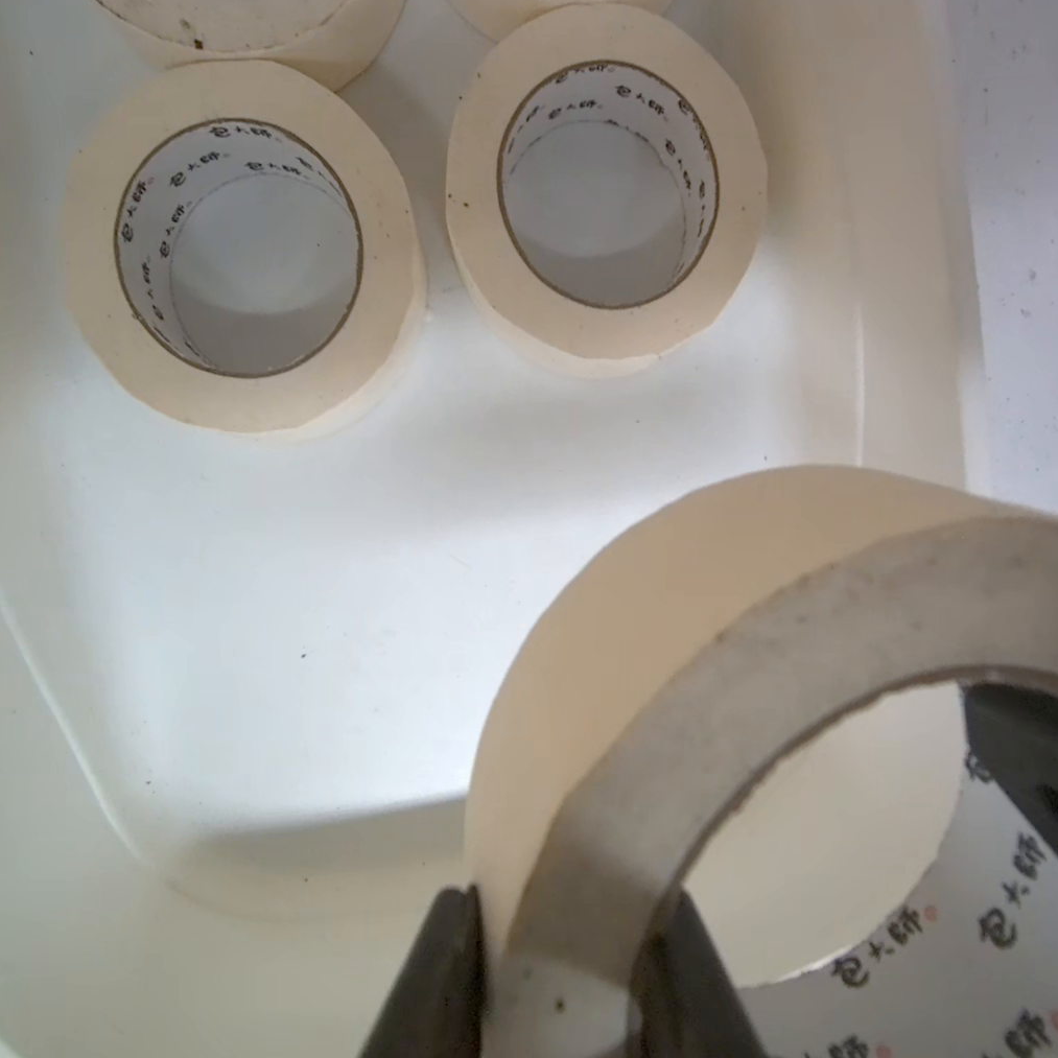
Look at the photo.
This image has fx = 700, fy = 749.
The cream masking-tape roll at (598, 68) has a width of 11.4 cm.
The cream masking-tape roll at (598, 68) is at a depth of 24.6 cm.
